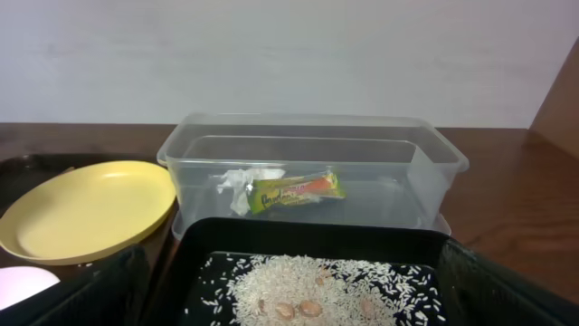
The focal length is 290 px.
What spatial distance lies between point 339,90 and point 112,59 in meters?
0.435

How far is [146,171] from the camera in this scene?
0.423 m

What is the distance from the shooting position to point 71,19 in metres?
0.507

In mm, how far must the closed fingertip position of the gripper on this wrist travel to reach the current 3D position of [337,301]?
200

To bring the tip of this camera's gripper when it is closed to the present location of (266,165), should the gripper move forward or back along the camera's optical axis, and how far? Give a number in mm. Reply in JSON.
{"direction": "forward", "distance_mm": 195}

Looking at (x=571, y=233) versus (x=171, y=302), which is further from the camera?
(x=571, y=233)

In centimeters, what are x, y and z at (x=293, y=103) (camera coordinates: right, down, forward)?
(1.4, -11.7, 59.6)

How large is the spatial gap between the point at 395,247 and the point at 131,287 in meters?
0.271

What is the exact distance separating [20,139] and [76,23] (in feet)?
0.786

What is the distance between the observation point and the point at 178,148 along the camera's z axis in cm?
32.6

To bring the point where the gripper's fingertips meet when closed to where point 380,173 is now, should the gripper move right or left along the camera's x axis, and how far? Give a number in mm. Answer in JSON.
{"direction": "right", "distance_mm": 98}

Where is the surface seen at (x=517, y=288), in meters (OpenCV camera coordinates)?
(0.050, 0.027, 0.063)

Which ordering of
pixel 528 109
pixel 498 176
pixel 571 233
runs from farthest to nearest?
pixel 528 109
pixel 498 176
pixel 571 233

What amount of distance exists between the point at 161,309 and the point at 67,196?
9.98 inches

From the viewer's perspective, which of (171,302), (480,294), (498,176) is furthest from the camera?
(498,176)

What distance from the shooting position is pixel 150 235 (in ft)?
1.077

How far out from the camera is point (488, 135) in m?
0.604

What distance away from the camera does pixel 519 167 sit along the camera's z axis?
492 mm

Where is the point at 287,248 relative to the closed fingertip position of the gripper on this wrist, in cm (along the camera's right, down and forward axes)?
(0.1, 5.7, 21.6)

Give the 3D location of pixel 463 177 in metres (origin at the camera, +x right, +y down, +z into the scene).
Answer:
(0.280, 0.024, 0.463)

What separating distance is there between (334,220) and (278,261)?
84 mm

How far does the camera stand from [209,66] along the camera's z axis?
55.4 centimetres

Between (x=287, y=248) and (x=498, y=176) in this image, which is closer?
(x=287, y=248)

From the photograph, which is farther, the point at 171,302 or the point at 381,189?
the point at 381,189

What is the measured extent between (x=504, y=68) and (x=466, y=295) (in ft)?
2.147

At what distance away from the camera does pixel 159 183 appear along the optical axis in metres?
0.404

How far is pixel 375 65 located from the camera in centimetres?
55.8
